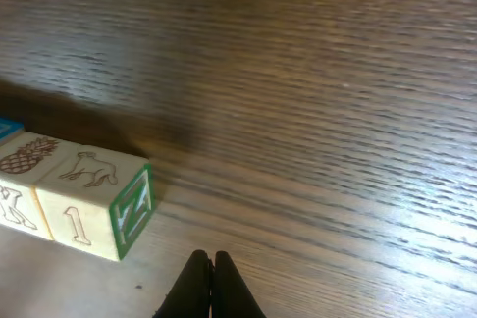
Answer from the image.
<question>To make the pineapple block at [8, 172] bump the dog cube at [95, 191] by a sideways shove, should the shove go leftward or rightward, as the camera sees it?</question>
<answer>rightward</answer>
<question>To put the pineapple block at [8, 172] on the opposite side of the dog cube at [95, 191] in the camera's view, should it be moved right or left?</question>
<answer>right</answer>
